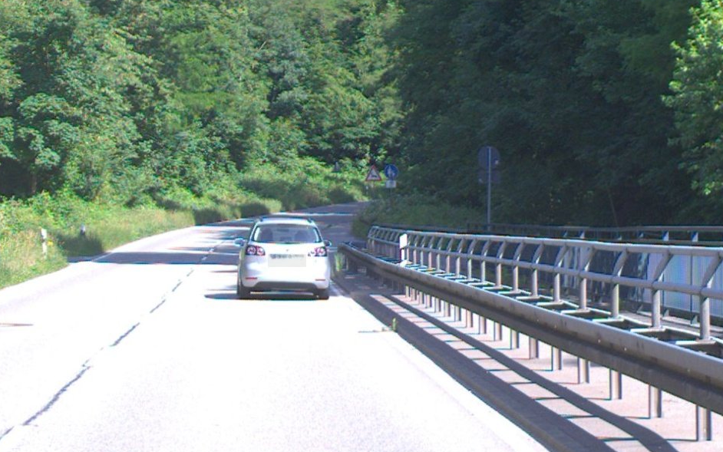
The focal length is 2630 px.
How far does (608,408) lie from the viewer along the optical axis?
2005 centimetres

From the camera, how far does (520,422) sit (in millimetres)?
19741

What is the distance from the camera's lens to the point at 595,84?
73512 mm

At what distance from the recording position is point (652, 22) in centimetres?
5890

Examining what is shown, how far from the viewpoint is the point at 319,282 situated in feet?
161

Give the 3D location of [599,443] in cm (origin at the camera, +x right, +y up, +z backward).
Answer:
(155, -141, -1717)

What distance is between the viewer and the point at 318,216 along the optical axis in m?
49.5

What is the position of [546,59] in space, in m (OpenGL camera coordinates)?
(5.21, 4.67, -74.34)

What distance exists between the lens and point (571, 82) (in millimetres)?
73666

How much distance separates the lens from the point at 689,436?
17461mm

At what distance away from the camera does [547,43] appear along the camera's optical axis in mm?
73509
